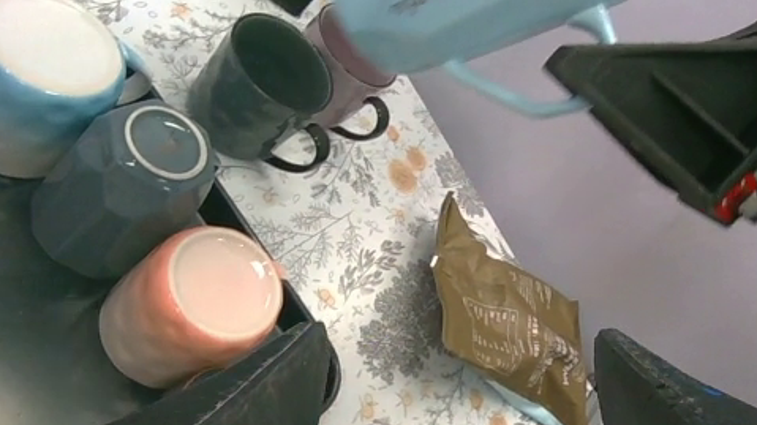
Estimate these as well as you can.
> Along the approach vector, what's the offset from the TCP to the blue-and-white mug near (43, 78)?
212 mm
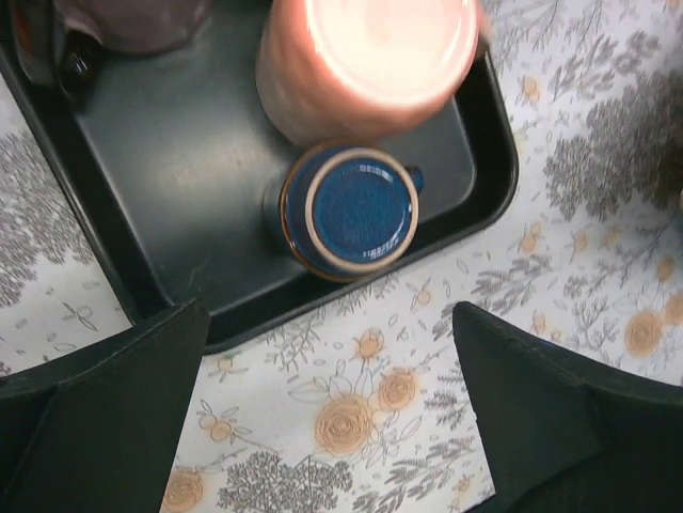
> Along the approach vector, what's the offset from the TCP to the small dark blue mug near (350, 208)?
45 mm
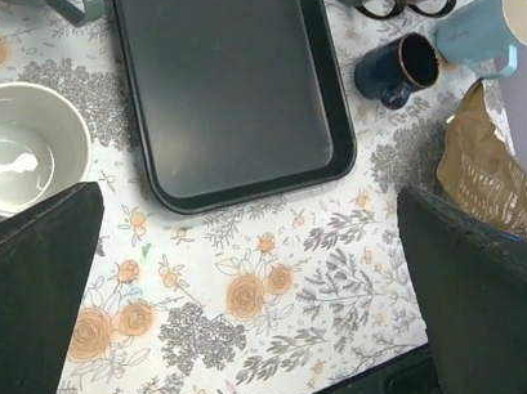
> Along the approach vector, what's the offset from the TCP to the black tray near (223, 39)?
323 mm
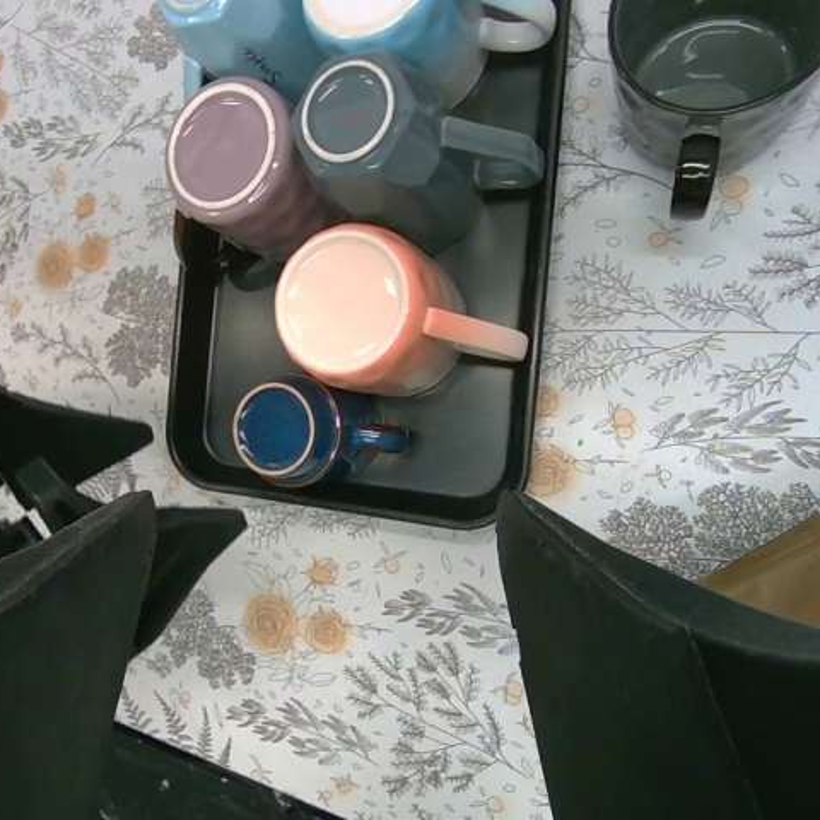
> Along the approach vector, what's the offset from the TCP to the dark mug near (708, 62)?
279 mm
